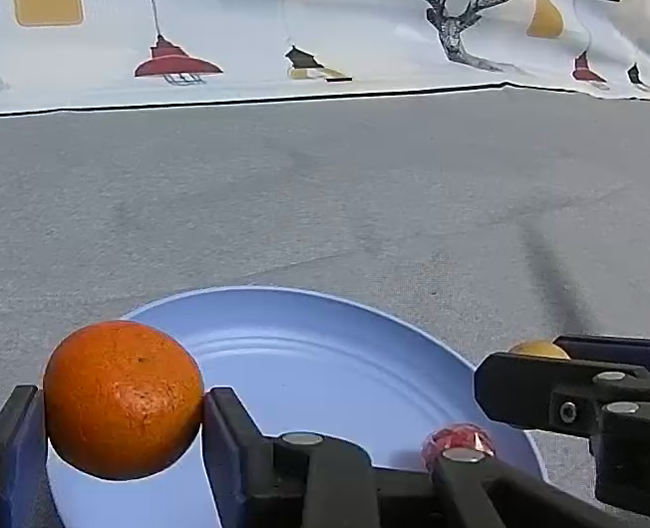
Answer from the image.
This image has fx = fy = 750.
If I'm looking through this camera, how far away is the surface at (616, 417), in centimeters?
Around 14.3 cm.
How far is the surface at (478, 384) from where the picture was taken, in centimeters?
The depth is 21.1 cm.
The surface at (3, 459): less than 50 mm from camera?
No.
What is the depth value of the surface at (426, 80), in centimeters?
Maybe 75.7 cm.
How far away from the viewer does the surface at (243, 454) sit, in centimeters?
Roughly 11.7 cm from the viewpoint.
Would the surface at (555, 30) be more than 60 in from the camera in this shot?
No.
